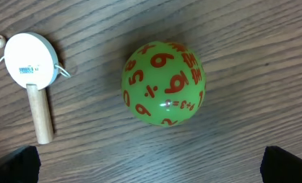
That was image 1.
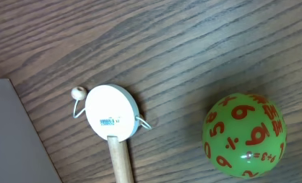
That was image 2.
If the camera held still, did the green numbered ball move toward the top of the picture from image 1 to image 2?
No.

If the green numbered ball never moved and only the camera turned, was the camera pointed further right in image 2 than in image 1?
No.

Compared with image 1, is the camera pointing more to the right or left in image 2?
Left.

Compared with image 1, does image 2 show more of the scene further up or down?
Up.

